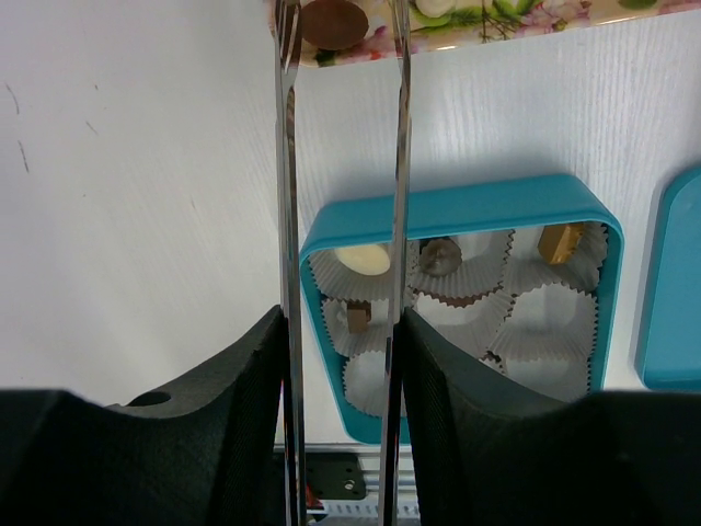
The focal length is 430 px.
Nudging the teal lid sideways with fingers on its left side in the camera's view: toward the gripper or away from the gripper?

away from the gripper

Which half of the photo should I crop off to remove the teal lid, right or left?

right

